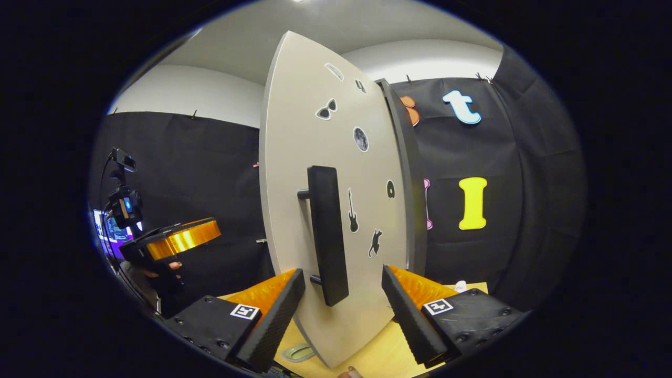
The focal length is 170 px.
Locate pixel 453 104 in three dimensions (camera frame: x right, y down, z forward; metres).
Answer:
(0.610, -0.529, 0.612)

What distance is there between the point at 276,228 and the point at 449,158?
0.83 meters

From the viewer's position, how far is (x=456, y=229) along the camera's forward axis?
2.201ft

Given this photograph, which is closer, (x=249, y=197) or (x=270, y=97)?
(x=270, y=97)

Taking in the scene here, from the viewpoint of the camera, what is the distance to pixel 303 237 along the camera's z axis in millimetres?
135

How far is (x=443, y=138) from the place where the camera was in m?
0.67

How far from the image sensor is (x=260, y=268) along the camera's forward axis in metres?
1.15

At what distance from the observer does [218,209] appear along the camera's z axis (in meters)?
1.04

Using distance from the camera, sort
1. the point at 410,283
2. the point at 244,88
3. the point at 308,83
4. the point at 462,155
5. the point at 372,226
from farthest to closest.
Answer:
the point at 244,88 > the point at 462,155 > the point at 372,226 > the point at 308,83 > the point at 410,283

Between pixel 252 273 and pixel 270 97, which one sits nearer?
pixel 270 97

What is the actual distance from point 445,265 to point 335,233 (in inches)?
35.67

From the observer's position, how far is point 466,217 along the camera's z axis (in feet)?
2.11

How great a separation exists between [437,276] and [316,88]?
1047mm

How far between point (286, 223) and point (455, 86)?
3.610ft

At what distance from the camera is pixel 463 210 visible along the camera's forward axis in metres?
0.65

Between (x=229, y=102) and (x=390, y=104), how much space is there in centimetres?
168.1

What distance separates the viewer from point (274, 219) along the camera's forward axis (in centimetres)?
11.7

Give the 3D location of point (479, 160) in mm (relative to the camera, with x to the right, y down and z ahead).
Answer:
(687, -178, 586)

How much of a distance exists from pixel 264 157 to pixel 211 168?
1.34 meters

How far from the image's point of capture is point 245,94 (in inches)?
52.27

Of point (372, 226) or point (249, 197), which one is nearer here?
point (372, 226)

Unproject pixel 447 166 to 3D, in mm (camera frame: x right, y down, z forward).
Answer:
(532, -146, 679)

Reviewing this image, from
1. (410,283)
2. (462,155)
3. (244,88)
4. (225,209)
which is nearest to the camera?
(410,283)
